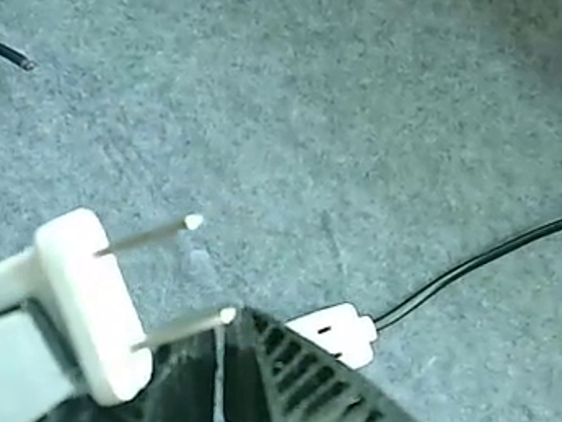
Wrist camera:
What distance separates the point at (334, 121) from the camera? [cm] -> About 39.1cm.
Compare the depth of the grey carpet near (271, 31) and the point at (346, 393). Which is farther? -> Probably the grey carpet near (271, 31).
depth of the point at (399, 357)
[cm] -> The point at (399, 357) sits about 35.2cm away.
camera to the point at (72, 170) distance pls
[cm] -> Approximately 35.6cm.
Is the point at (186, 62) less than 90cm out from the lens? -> yes
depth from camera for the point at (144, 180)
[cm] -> The depth is 36.1cm.
